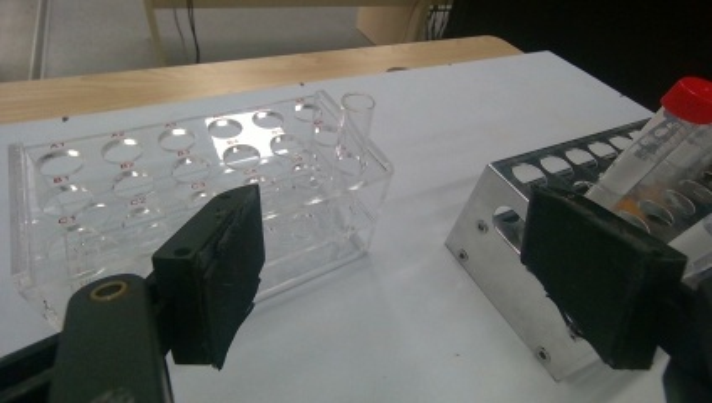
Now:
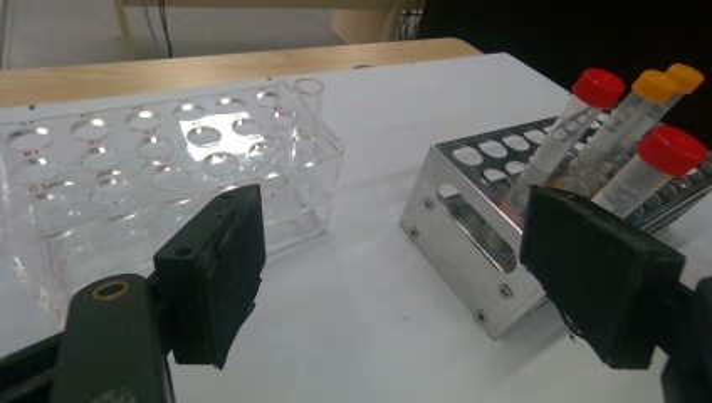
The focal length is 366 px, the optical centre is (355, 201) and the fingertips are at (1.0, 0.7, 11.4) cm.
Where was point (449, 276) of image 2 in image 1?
[503, 306]
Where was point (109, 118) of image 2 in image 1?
[142, 137]
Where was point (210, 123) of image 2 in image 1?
[247, 141]
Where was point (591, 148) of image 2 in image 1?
[669, 164]
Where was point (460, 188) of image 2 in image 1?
[519, 210]
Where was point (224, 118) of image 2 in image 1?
[261, 134]
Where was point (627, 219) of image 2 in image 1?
out of view
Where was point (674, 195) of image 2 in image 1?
out of view
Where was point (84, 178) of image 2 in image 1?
[116, 207]
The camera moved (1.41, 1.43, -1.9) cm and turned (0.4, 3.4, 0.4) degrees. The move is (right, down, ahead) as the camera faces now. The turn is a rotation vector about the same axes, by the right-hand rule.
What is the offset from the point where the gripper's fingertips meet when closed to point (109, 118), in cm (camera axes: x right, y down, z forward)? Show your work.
Match in image 1: (142, 137)
Lens distortion: small
Without the rotation = (142, 137) rotated by (-0.4, -3.4, -0.4) degrees = (112, 139)
Disparity in y = 139 - 118 = 21 px
Pixels from centre = 139 - 201 = -62 px
Depth = (focal length * move down - pixels from centre * move ahead) / disparity = (366 * 1.43 - (-62) * (-1.9)) / 21 = (523.38 - 117.8) / 21 = 405.58 / 21 = 19.3 cm
Right of the camera = (x - centre x) * depth / focal length = (109 - 355) * 19.3 / 366 = -13.0 cm
Down from the camera = (y - centre y) * depth / focal length = (118 - 201) * 19.3 / 366 = -4.4 cm
From the fingertips = (right, down, depth) - fingertips = (-13.0, -4.4, 19.3) - (1.0, 0.7, 11.4) = (-14.0, -5.1, 7.9) cm
Between the fingers? no
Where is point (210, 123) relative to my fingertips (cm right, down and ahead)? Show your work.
Match in image 1: (247, 141)
Lens distortion: small
Without the rotation = (247, 141) rotated by (-0.4, -3.4, -0.4) degrees = (223, 143)
Disparity in y = 143 - 123 = 20 px
Pixels from centre = 143 - 201 = -58 px
Depth = (focal length * move down - pixels from centre * move ahead) / disparity = (366 * 1.43 - (-58) * (-1.9)) / 20 = (523.38 - 110.2) / 20 = 413.18 / 20 = 20.7 cm
Right of the camera = (x - centre x) * depth / focal length = (210 - 355) * 20.7 / 366 = -8.2 cm
Down from the camera = (y - centre y) * depth / focal length = (123 - 201) * 20.7 / 366 = -4.4 cm
From the fingertips = (right, down, depth) - fingertips = (-8.2, -4.4, 20.7) - (1.0, 0.7, 11.4) = (-9.2, -5.1, 9.3) cm
Between the fingers? no
